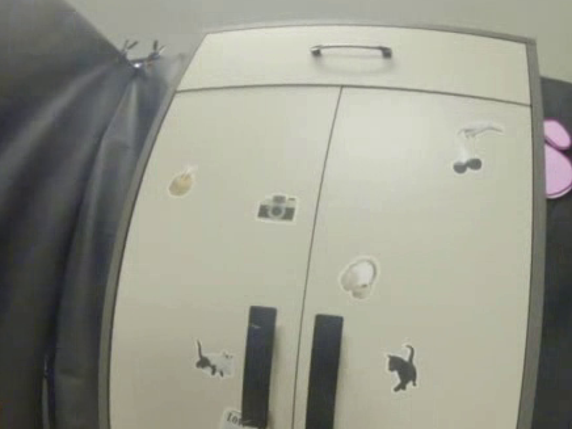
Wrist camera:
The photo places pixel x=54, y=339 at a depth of 95.1 centimeters.
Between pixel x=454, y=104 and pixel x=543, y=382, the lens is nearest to pixel x=454, y=104.
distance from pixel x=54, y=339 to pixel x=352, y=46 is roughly 100.0 centimeters
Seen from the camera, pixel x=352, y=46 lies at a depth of 58.1 centimeters.
